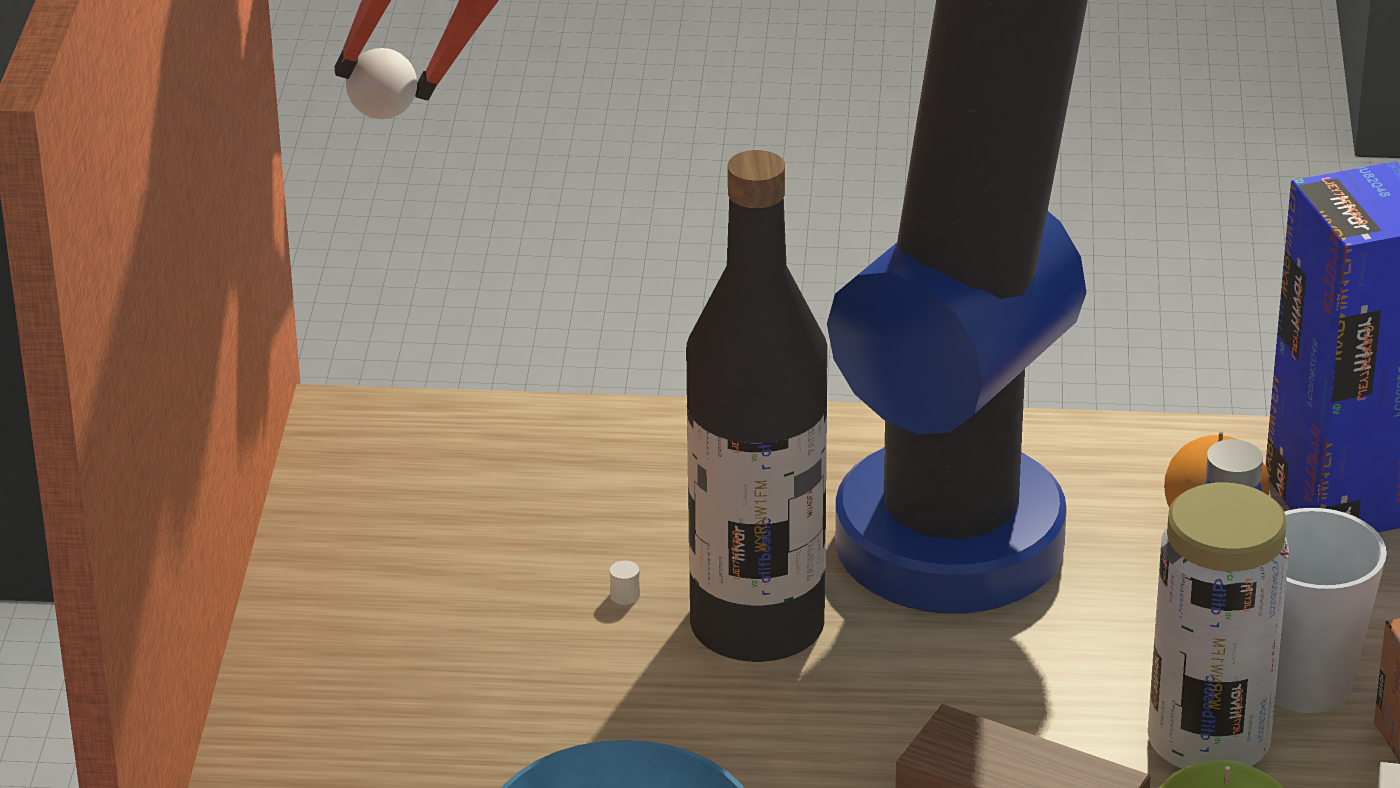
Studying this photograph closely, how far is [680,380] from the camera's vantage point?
11.697ft

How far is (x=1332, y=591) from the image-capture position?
6.849ft

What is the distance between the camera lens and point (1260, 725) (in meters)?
2.092

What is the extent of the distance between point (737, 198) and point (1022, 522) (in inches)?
11.98

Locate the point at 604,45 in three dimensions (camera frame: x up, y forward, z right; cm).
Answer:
(35.9, 405.8, -9.8)

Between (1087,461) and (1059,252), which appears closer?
(1059,252)

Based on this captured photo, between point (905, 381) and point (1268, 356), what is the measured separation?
149.2 centimetres

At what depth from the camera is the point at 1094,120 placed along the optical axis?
392.7 centimetres

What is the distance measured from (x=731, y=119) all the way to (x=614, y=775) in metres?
1.915

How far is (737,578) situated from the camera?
2.158m

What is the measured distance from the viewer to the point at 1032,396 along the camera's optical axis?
11.612 feet

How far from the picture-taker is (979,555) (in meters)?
2.210

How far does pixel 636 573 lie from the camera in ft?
7.303

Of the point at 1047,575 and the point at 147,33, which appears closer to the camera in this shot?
the point at 147,33

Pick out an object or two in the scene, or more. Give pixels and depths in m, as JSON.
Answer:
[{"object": "cup", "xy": [1325, 606], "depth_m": 2.095}, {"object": "ball", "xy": [382, 84], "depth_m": 2.349}]

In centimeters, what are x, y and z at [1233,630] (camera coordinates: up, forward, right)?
(-12.3, 204.3, 27.7)

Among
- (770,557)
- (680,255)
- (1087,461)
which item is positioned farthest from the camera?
(680,255)

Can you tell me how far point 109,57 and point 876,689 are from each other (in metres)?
0.585
